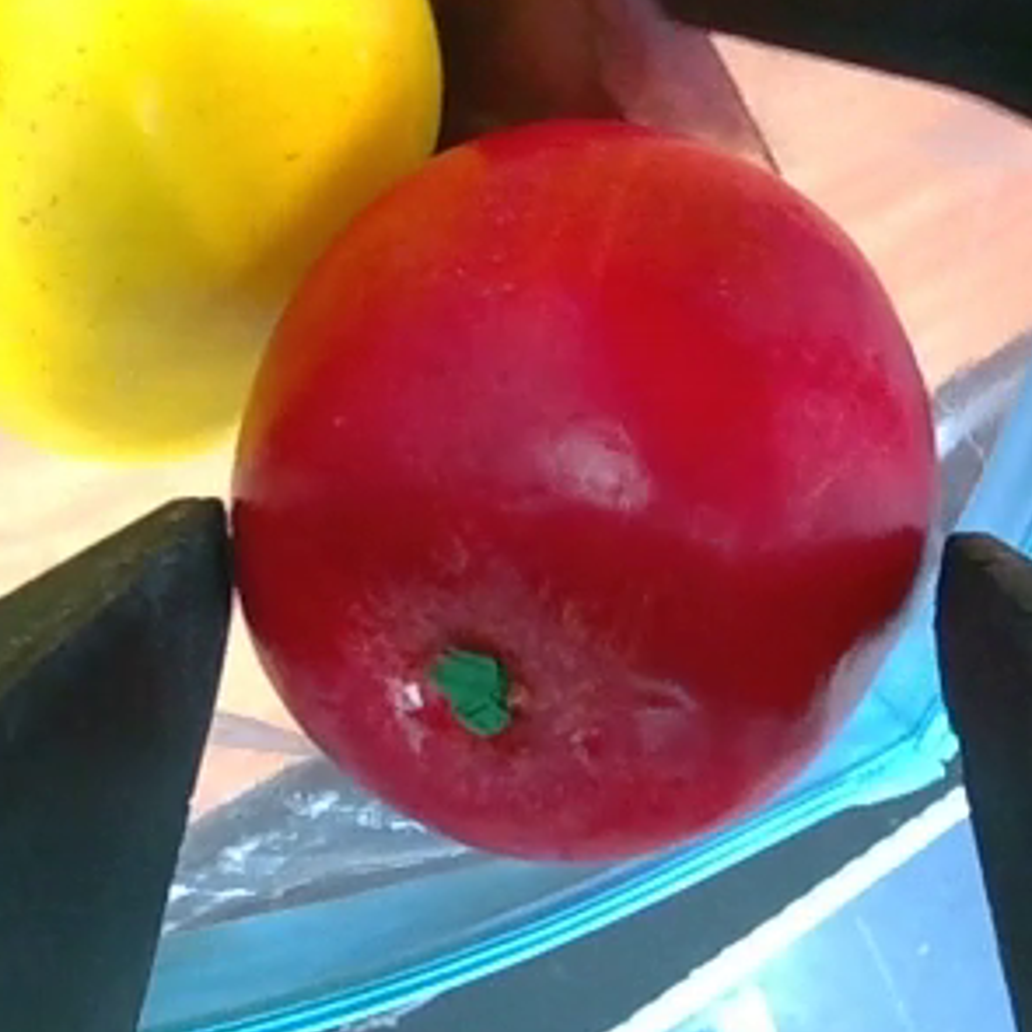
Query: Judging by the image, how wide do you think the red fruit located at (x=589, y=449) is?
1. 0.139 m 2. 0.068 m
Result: 2.
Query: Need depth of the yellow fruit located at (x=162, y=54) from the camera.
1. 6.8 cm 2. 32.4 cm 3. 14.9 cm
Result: 3.
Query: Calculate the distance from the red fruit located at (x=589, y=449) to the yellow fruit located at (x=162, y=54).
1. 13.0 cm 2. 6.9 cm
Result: 2.
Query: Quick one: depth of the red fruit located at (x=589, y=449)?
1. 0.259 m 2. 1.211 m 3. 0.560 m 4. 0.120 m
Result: 4.
